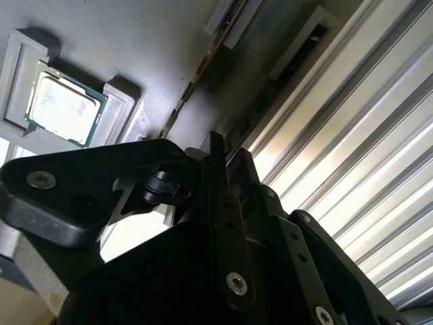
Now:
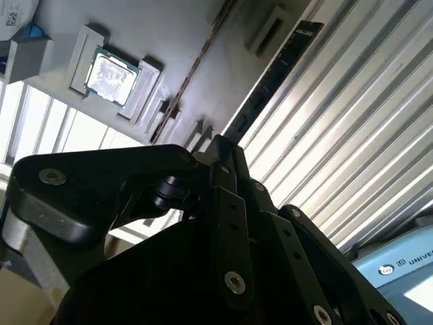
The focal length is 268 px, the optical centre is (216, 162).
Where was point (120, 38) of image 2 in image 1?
[76, 49]
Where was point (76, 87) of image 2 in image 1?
[14, 118]
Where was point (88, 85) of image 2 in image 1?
[31, 117]
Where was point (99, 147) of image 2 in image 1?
hidden
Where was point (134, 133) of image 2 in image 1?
hidden
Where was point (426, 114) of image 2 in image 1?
out of view
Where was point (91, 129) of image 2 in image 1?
hidden
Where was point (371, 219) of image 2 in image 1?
[412, 281]
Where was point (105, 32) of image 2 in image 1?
[52, 41]
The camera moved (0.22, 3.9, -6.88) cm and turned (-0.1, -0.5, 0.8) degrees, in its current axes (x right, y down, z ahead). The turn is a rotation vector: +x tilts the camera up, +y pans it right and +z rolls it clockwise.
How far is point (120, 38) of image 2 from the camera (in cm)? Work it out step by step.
Same point in image 1: (76, 49)
Lens distortion: small
With the camera's turn undone = (76, 49) rotated by (0.1, 0.5, -0.8) degrees = (77, 51)
Parallax in x = 77 - 120 = -43 px
Pixels from centre = 77 - 216 = -139 px
Depth = (focal length × move right - pixels from centre × move ahead) / parallax = (268 × 0.22 - (-139) × (-6.88)) / (-43) = (58.96 - 956.32) / (-43) = -897.36 / (-43) = 20.9 cm
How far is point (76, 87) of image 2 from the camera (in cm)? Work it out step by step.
Same point in image 1: (14, 118)
Lens distortion: small
With the camera's turn undone = (14, 118) rotated by (0.1, 0.5, -0.8) degrees = (17, 121)
Parallax in x = 17 - 76 = -59 px
Pixels from centre = 17 - 216 = -199 px
Depth = (focal length × move right - pixels from centre × move ahead) / parallax = (268 × 0.22 - (-199) × (-6.88)) / (-59) = (58.96 - 1369.12) / (-59) = -1310.16 / (-59) = 22.2 cm
